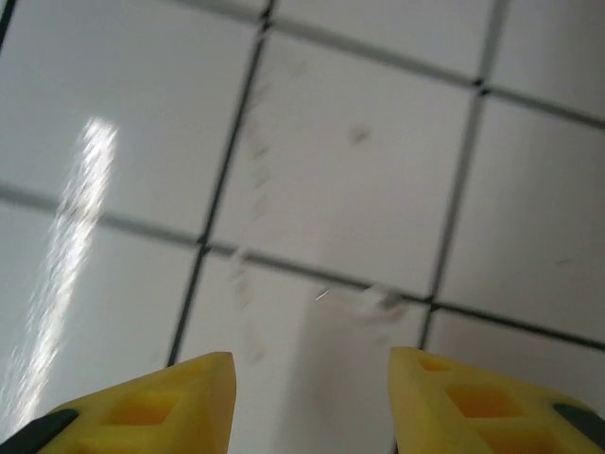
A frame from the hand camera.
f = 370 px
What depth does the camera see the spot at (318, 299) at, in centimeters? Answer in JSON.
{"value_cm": 15.7}
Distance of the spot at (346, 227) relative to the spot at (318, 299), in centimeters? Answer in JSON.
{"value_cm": 3.3}
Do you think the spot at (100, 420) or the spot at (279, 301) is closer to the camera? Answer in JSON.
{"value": "spot at (100, 420)"}
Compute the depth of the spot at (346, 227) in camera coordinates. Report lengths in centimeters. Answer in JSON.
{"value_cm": 15.9}
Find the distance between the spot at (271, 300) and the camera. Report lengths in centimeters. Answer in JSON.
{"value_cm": 15.5}
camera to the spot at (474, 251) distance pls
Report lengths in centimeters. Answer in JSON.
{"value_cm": 16.4}
